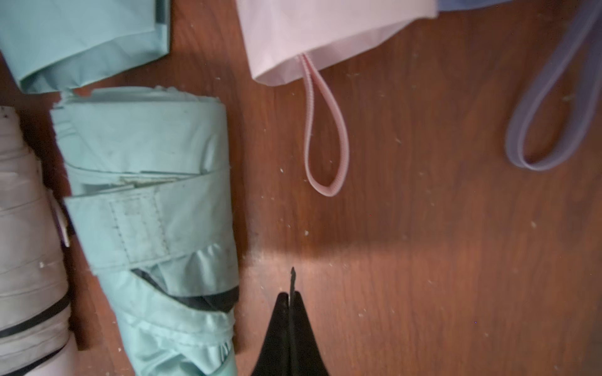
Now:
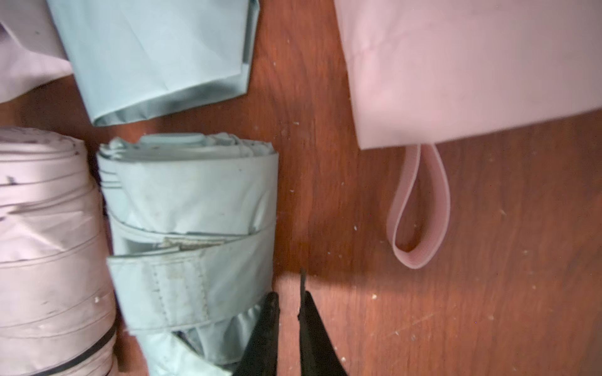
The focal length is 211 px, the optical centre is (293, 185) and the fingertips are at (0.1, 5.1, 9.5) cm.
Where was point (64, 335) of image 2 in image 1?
[6, 297]
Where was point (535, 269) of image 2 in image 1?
[431, 187]
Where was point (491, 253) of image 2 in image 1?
[395, 179]
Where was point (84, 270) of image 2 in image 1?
[24, 233]
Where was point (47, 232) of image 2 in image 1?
out of view
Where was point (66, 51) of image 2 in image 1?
out of view
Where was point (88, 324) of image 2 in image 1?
[34, 289]
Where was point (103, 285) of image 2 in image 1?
[48, 251]
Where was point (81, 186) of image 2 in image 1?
[13, 149]
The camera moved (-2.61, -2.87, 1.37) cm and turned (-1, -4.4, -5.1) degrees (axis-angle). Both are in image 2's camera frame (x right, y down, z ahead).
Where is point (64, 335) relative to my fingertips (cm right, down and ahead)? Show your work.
Same point in image 1: (6, 297)
Lens distortion: small
With the camera's turn undone = (6, 297) rotated by (1, 4.4, 5.1) degrees = (42, 260)
Shift in y = 260 - 335 = -75 px
Pixels from centre = 260 - 185 = 75 px
Depth = (focal length * move down - pixels from centre * move ahead) / shift = (211 * (-2.87) - 75 * 1.37) / (-75) = (-605.57 - 102.75) / (-75) = -708.32 / (-75) = 9.4 cm
Right of the camera ~ -10.2 cm
Down from the camera ~ 6.3 cm
Offset = (right, down, depth) - fingertips = (-10.2, 6.3, 9.4) - (0.1, 5.1, 9.5) = (-10.3, 1.2, -0.1) cm
If I closed now, would that point be between the fingertips? no
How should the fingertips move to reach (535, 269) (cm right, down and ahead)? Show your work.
Same point in image 1: (431, 187)
Lens distortion: small
With the camera's turn undone = (431, 187) rotated by (1, 4.4, 5.1) degrees = (455, 197)
Shift in x = 455 - 535 = -80 px
Pixels from centre = 455 - 293 = 162 px
Depth = (focal length * move right - pixels from centre * move ahead) / shift = (211 * (-2.61) - 162 * 1.37) / (-80) = (-550.71 - 221.94) / (-80) = -772.65 / (-80) = 9.7 cm
Right of the camera ~ 11.1 cm
Down from the camera ~ 3.6 cm
Offset = (right, down, depth) - fingertips = (11.1, 3.6, 9.7) - (0.1, 5.1, 9.5) = (11.0, -1.5, 0.2) cm
If I closed now, would that point be between the fingertips? no
